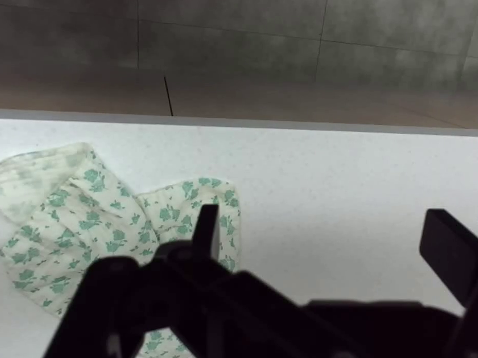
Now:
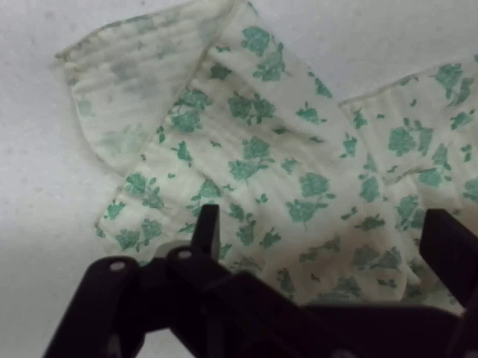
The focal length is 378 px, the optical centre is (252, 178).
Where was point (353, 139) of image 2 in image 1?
[137, 215]
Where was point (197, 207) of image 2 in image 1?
[61, 242]
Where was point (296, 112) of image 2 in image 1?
[110, 205]
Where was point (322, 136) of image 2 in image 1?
[121, 215]
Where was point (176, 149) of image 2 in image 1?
[50, 213]
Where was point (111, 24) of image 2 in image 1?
[19, 154]
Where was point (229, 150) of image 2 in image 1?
[79, 215]
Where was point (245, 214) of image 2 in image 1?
[86, 246]
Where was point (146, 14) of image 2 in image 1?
[38, 150]
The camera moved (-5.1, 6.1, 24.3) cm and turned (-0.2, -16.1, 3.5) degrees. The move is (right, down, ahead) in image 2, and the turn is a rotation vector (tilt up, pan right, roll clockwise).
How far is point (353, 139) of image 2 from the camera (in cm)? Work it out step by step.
In image 1: (137, 215)
Lens distortion: small
With the camera's turn undone = (137, 215) rotated by (0.2, 16.1, -3.5) degrees = (249, 216)
Parallax in x = 249 - 353 = -104 px
Pixels from centre = 249 - 252 = -3 px
Depth = (focal length * move right - pixels from centre * move ahead) / parallax = (378 * (-5.1) - (-3) * 24.3) / (-104) = (-1927.8 - (-72.9)) / (-104) = -1854.9 / (-104) = 17.8 cm
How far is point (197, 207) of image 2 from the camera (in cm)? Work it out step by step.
In image 1: (61, 242)
Lens distortion: small
With the camera's turn undone = (61, 242) rotated by (0.2, 16.1, -3.5) degrees = (184, 242)
Parallax in y = 242 - 207 = 35 px
Pixels from centre = 242 - 178 = 64 px
Depth = (focal length * move down - pixels from centre * move ahead) / parallax = (378 * 6.1 - 64 * 24.3) / 35 = (2305.8 - 1555.2) / 35 = 750.6 / 35 = 21.4 cm
